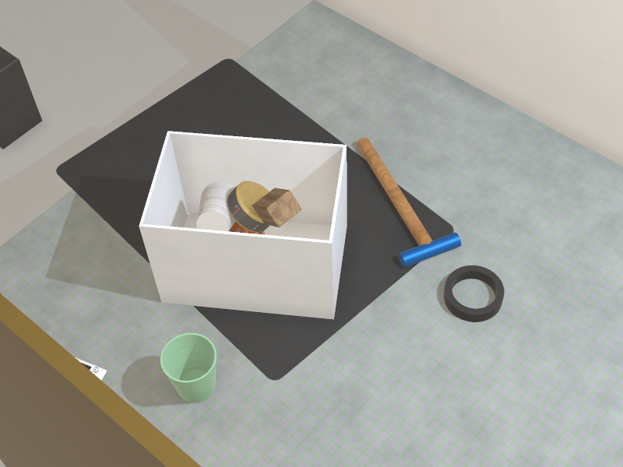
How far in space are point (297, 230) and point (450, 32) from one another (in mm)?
516

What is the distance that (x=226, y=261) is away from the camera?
1514 mm

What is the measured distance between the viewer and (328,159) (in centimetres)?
158.1

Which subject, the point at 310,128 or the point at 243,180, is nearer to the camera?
the point at 243,180

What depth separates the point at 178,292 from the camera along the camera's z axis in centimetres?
160.8

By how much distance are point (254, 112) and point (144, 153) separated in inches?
9.24

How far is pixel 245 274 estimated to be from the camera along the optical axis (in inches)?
60.45

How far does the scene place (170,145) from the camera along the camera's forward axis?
5.210 ft

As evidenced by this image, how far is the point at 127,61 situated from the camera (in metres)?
2.94

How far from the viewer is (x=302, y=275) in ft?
4.97

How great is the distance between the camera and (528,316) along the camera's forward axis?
1603 mm

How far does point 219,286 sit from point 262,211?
0.16 meters

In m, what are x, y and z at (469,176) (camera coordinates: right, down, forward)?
(0.298, -0.108, 1.789)

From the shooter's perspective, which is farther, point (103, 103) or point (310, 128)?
point (103, 103)

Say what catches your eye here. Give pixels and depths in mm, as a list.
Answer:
- hammer [406, 213]: 1710 mm
- cup [215, 208]: 1549 mm

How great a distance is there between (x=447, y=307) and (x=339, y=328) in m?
0.19

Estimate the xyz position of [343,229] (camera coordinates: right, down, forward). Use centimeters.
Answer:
(5.6, -0.7, 165.5)

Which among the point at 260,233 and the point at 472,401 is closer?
the point at 472,401
